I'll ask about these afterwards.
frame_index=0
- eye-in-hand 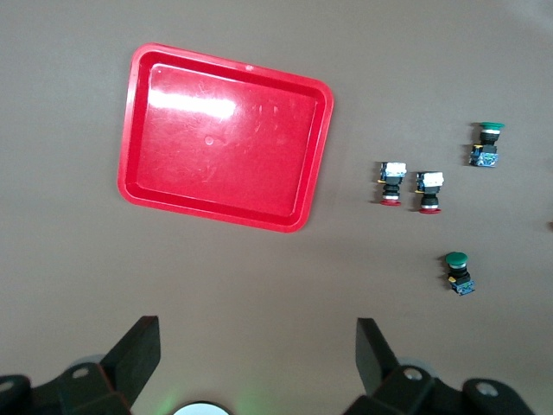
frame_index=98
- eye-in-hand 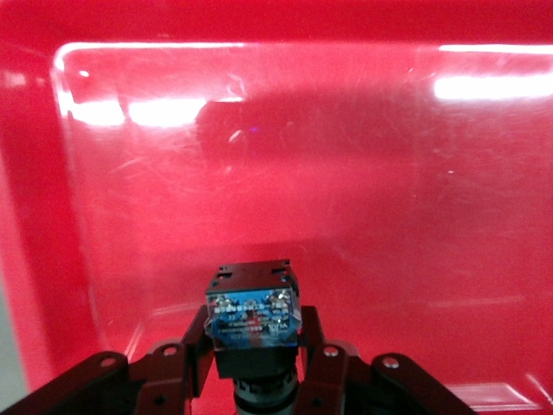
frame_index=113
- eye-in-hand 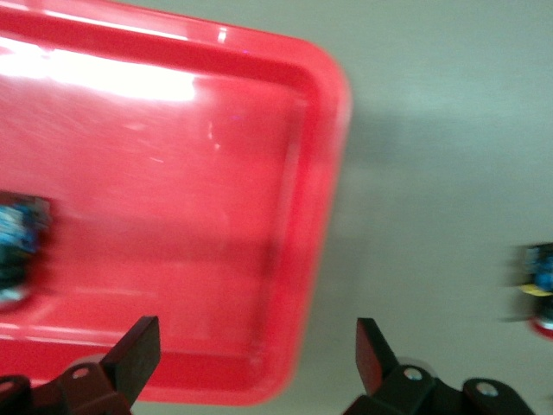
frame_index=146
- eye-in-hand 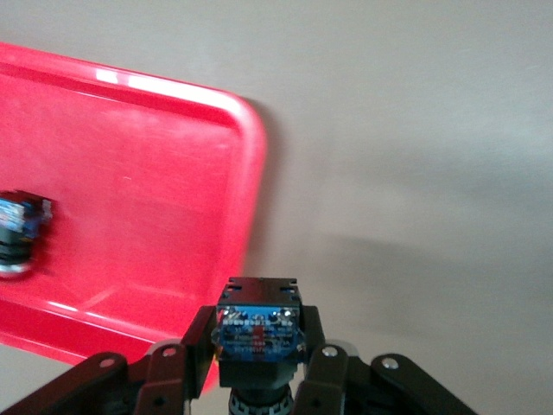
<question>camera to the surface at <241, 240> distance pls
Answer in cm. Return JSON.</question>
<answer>{"estimate_cm": 25.4}</answer>
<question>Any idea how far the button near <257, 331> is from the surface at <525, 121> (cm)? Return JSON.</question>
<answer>{"estimate_cm": 24.1}</answer>
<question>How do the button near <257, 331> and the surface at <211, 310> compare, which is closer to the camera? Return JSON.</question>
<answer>{"estimate": "button near <257, 331>"}</answer>
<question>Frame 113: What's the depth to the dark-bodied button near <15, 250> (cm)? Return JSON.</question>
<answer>{"estimate_cm": 21.2}</answer>
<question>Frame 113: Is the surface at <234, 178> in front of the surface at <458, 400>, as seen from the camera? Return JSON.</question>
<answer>{"estimate": false}</answer>
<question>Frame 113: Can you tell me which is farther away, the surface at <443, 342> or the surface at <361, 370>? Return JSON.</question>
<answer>{"estimate": "surface at <443, 342>"}</answer>
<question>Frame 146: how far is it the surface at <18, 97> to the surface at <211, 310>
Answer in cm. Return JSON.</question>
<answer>{"estimate_cm": 26.9}</answer>
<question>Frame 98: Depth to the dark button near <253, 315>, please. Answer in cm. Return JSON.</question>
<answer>{"estimate_cm": 12.6}</answer>
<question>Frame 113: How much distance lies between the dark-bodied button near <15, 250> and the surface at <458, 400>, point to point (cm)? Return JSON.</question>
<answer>{"estimate_cm": 25.1}</answer>
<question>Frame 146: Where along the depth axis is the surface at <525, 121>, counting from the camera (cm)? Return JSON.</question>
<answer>{"estimate_cm": 23.7}</answer>
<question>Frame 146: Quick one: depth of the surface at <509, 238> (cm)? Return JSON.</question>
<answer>{"estimate_cm": 25.8}</answer>
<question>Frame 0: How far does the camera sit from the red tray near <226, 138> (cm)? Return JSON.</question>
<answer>{"estimate_cm": 58.8}</answer>
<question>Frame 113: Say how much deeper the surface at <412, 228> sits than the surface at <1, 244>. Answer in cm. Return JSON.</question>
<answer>{"estimate_cm": 5.8}</answer>
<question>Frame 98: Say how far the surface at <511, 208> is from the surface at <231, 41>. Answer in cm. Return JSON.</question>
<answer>{"estimate_cm": 16.9}</answer>
